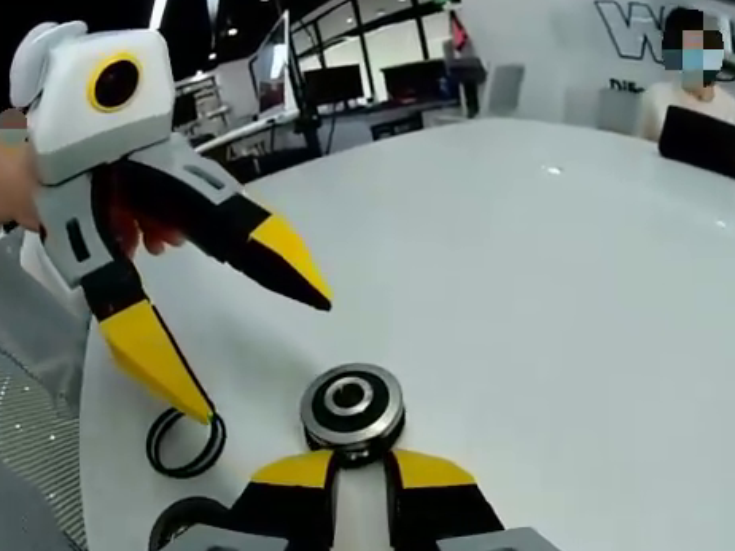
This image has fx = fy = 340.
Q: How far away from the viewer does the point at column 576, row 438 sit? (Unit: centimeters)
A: 11 cm
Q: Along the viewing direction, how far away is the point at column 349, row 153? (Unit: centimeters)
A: 69 cm
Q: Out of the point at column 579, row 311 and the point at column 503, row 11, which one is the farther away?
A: the point at column 503, row 11
